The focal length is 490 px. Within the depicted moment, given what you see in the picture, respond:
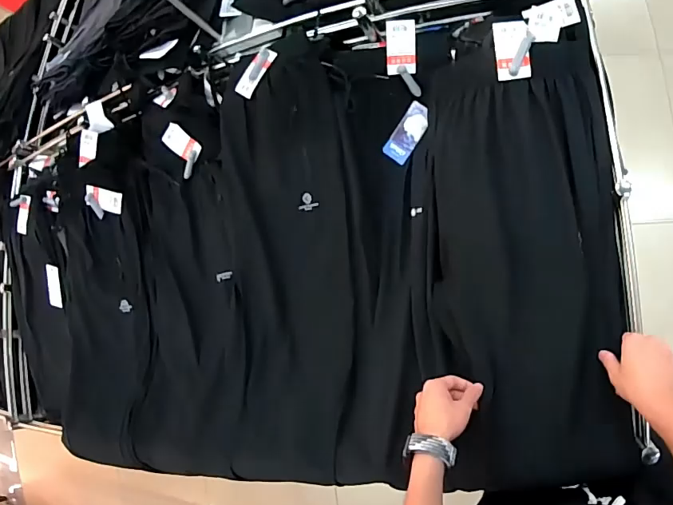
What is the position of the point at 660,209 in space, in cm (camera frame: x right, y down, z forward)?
(97.2, -14.7, 125.9)

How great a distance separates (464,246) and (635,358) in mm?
276

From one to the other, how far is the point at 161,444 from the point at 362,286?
1.614ft

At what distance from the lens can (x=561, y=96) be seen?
23.56 inches

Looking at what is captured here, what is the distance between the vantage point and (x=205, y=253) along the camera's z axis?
37.17 inches

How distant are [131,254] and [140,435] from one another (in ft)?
1.186

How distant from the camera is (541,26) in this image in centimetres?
61.0

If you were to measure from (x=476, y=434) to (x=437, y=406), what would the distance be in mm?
91

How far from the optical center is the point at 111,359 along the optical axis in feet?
3.195

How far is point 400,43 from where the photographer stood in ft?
2.437

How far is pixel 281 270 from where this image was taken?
0.861m

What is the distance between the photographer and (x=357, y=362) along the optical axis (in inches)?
29.80

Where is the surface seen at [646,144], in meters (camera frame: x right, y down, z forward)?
(0.967, -0.370, 1.321)

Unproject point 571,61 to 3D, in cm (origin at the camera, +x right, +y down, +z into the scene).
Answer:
(31.7, -28.1, 60.5)

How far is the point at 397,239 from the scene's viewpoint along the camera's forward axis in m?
0.777

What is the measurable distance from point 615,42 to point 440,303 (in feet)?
4.538

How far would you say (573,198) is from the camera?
23.06 inches

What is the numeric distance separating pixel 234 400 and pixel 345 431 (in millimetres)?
227
